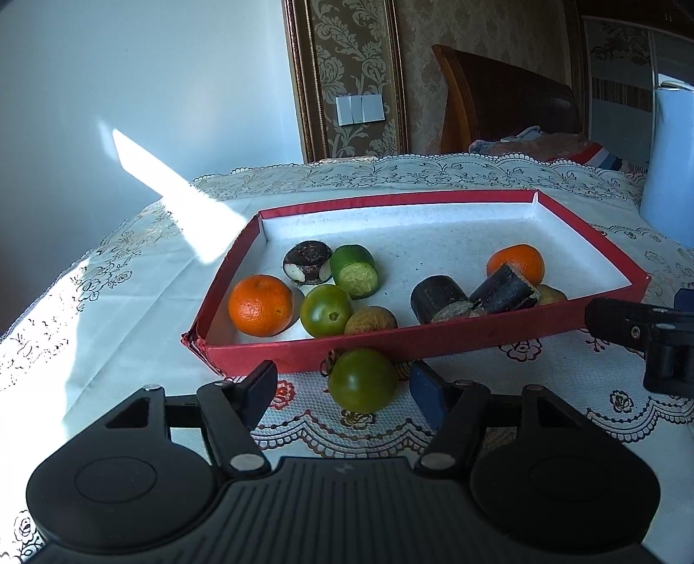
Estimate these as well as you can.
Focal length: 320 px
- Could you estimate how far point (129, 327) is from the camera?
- 23.2 cm.
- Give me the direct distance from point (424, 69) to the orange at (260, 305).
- 121.9 cm.
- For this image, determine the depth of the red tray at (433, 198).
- 31.7 cm.
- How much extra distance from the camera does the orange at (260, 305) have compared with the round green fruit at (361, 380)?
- 4.9 cm.
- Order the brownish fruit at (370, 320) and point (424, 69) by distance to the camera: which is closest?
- The brownish fruit at (370, 320).
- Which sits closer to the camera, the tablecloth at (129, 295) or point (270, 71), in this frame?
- The tablecloth at (129, 295).
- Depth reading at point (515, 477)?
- 5.0 cm.
